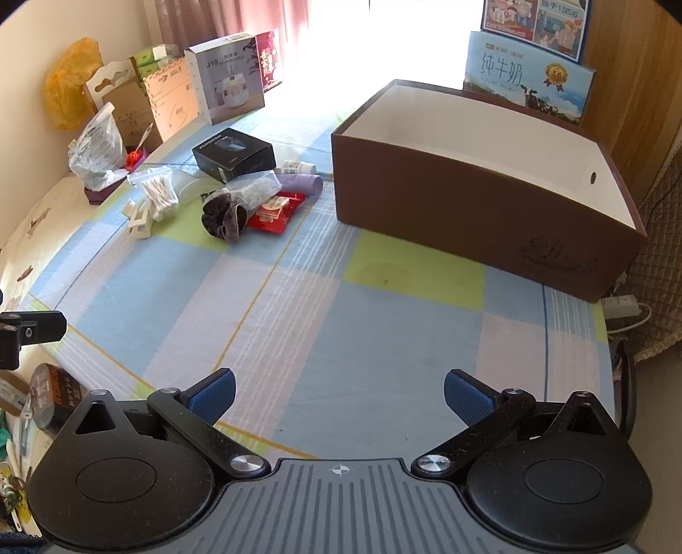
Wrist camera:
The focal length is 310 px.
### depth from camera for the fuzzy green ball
This photo doesn't show any fuzzy green ball.

### Point to a lilac tube.
x=304, y=183

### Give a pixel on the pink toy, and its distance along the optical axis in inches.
This image doesn't seem to have a pink toy in it.

### Along the viewing direction, how far away is pixel x=410, y=278?
Close to 12.9 inches.

